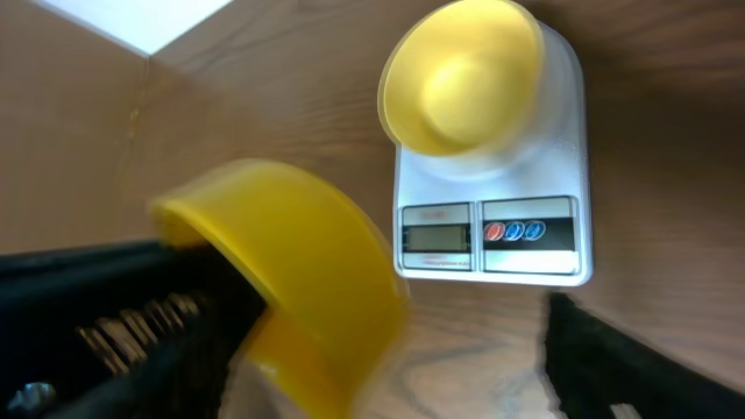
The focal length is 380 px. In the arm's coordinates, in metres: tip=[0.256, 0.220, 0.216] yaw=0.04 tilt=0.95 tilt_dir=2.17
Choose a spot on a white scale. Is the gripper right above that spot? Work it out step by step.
White scale: pixel (492, 213)
Where the gripper would land: (557, 340)
Error right in the image ≈ -0.028 m
Error up in the image ≈ 0.092 m
Image right, in the arm's axes = (cos(yaw), sin(yaw)) = (cos(0.04), sin(0.04)) = (0.999, 0.040)
Image up, in the arm's axes = (-sin(yaw), cos(yaw)) = (-0.040, 0.999)
Move = error right × image right + error up × image up = -0.028 × (0.999, 0.040) + 0.092 × (-0.040, 0.999) = (-0.032, 0.091) m
Goal = tip + move = (0.256, 0.220) + (-0.032, 0.091) = (0.224, 0.311) m
Length of the move = √((-0.032)² + 0.091²) = 0.096 m
Lined up (within 0.02 m)? 0.096 ≥ 0.02, so no
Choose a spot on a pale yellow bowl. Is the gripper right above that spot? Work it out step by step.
Pale yellow bowl: pixel (463, 68)
Where the gripper would land: (557, 340)
Error right in the image ≈ -0.030 m
Error up in the image ≈ 0.209 m
Image right, in the arm's axes = (cos(yaw), sin(yaw)) = (cos(0.04), sin(0.04)) = (0.999, 0.040)
Image up, in the arm's axes = (-sin(yaw), cos(yaw)) = (-0.040, 0.999)
Move = error right × image right + error up × image up = -0.030 × (0.999, 0.040) + 0.209 × (-0.040, 0.999) = (-0.038, 0.208) m
Goal = tip + move = (0.256, 0.220) + (-0.038, 0.208) = (0.218, 0.428) m
Length of the move = √((-0.038)² + 0.208²) = 0.211 m
Lined up (within 0.02 m)? 0.211 ≥ 0.02, so no
